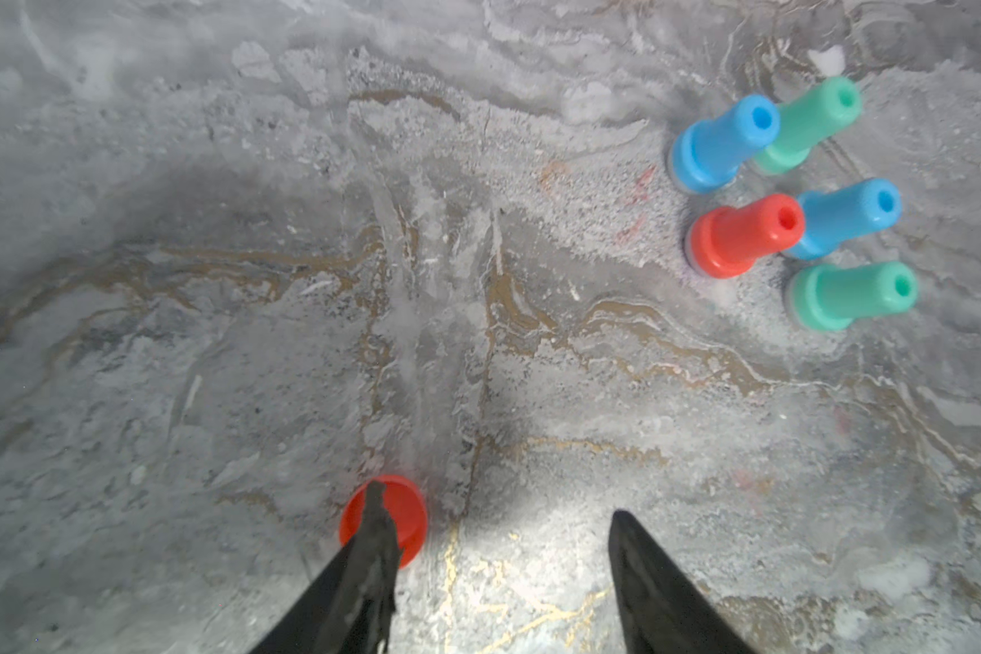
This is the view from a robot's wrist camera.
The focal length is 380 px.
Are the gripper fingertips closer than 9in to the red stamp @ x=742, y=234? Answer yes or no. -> Yes.
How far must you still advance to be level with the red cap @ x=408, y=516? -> 17mm ahead.
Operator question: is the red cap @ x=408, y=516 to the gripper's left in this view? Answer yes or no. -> Yes.
